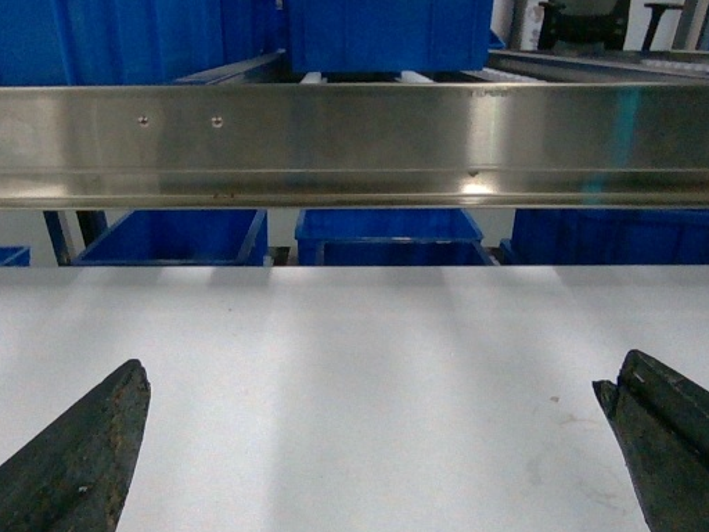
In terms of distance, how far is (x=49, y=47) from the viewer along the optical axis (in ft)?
1.383

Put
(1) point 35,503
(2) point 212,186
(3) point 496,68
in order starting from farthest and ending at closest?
1. (3) point 496,68
2. (2) point 212,186
3. (1) point 35,503

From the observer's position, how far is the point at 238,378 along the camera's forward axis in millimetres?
412

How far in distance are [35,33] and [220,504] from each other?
36.9 cm

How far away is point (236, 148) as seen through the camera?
1.438ft

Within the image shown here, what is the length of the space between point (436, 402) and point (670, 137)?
0.286 metres

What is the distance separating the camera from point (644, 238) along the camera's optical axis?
83.7 cm

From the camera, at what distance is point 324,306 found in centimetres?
49.3

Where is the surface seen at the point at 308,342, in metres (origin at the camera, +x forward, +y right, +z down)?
(0.449, -0.037, 0.061)

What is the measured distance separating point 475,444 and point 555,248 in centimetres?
62.1

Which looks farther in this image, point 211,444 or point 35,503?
point 211,444

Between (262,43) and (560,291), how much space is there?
706 mm

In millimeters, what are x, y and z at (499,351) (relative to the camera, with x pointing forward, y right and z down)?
(446, 113, 67)

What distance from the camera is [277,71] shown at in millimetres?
886

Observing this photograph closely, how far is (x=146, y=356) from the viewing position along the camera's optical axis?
43.0 centimetres

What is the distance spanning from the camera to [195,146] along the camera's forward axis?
0.434 meters

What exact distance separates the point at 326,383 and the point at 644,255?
0.639 meters

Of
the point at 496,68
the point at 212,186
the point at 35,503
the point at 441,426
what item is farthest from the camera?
the point at 496,68

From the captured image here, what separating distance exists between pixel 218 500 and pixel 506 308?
29.1 centimetres

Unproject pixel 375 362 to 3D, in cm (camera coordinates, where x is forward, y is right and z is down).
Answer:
(43.1, 1.6, 7.3)

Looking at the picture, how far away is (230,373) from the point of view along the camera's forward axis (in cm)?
41.6

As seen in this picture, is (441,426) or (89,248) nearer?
(441,426)
